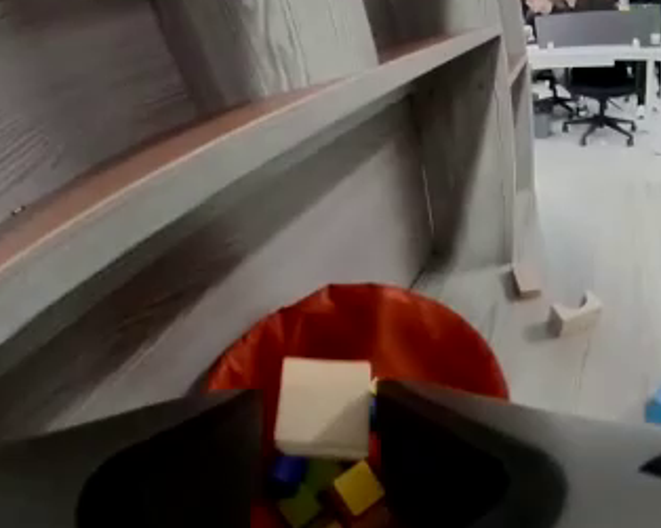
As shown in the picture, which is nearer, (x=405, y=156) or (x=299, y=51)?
(x=299, y=51)

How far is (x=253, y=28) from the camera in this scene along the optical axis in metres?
0.121

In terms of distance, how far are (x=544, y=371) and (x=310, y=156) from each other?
0.352m

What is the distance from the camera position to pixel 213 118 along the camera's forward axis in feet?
0.405

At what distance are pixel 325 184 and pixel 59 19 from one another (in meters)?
0.246

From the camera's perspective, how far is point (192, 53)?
0.500 feet

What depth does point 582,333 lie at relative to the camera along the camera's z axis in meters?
0.347

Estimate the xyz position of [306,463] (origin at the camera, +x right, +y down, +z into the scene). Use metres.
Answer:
(-0.017, 0.163, 0.238)

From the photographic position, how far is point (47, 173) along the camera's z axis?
0.126 meters

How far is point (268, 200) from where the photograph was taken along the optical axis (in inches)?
9.82

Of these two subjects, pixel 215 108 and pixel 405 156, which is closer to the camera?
pixel 215 108

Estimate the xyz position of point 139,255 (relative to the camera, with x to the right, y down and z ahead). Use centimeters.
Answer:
(-11.8, -0.3, 17.7)

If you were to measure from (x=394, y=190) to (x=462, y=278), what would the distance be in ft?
0.608

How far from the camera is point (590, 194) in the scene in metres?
0.545

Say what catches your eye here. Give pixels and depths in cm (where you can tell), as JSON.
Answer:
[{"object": "red container", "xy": [424, 331], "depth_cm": 21.0}, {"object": "pale wooden block", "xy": [327, 407]}]

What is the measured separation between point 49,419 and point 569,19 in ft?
9.419

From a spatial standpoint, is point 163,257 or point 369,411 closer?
point 369,411

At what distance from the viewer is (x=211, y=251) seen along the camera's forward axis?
0.717 ft
